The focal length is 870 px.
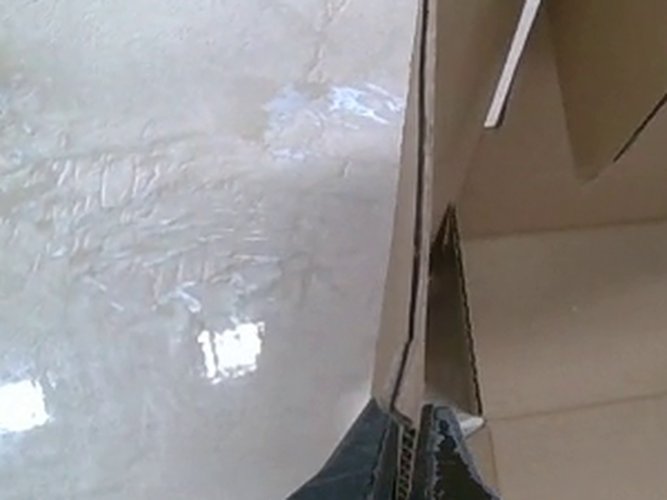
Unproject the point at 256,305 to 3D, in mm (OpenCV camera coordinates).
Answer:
(-22, 17, 266)

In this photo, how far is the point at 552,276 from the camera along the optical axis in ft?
0.904

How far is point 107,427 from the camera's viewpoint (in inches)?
9.95

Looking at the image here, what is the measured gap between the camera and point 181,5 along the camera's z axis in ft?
0.931

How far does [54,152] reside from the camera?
0.268 meters

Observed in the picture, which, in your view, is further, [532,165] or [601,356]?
[601,356]

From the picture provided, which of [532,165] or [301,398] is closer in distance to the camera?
[532,165]

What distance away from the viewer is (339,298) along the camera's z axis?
0.269 metres

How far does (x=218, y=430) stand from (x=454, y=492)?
16.6cm

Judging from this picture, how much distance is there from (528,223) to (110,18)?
0.144 m

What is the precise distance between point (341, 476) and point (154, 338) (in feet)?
0.531

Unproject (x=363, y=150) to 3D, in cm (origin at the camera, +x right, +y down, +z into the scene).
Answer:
(1.0, -3.2, 28.1)

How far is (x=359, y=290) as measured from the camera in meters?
0.271

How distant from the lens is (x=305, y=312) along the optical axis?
26.7 cm

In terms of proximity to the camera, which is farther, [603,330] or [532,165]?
[603,330]

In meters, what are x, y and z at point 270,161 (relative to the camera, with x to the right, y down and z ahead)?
(-0.019, -0.027, 0.276)

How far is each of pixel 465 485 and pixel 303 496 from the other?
0.063 ft

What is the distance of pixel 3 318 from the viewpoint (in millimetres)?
256

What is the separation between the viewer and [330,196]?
0.276m

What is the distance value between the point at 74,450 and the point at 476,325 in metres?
0.122

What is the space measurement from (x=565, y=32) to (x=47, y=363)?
171 mm
